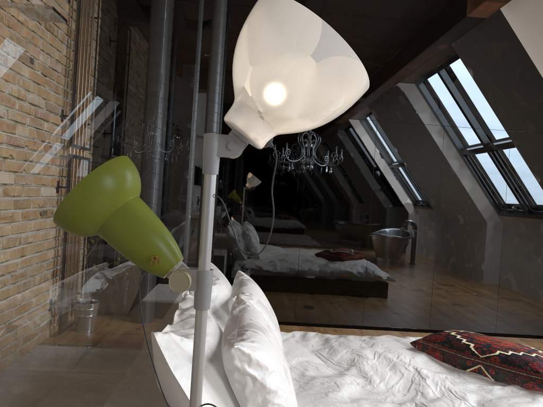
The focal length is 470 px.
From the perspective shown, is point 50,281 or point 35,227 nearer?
point 35,227

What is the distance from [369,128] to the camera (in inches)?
177

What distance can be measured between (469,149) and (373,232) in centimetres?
124

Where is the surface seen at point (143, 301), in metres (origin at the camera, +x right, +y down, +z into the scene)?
(-0.56, 0.43, 2.06)

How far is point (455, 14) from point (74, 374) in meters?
4.60

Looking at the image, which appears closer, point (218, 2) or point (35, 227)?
point (35, 227)

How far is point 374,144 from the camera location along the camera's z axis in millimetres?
4510

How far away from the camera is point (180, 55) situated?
8.53 ft

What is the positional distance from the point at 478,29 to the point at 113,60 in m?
4.18

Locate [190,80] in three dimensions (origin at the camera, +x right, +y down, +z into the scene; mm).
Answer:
(-530, -799, 3062)

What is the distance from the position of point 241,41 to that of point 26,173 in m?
0.48

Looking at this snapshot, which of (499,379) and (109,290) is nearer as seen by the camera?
(109,290)

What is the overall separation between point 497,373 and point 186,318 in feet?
5.23

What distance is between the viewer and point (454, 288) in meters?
4.58

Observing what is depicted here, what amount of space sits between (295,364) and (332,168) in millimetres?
2515

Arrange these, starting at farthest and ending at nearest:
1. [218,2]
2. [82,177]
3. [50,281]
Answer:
[218,2], [82,177], [50,281]

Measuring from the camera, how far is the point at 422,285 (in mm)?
4563

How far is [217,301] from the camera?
2239mm

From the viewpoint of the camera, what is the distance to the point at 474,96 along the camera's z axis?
4550 mm

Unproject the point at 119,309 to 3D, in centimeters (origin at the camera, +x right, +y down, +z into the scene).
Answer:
(-54, 37, 166)

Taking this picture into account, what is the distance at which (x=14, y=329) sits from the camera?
0.90 metres

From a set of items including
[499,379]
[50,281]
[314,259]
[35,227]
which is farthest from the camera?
[314,259]

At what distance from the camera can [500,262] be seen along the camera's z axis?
4.60 meters
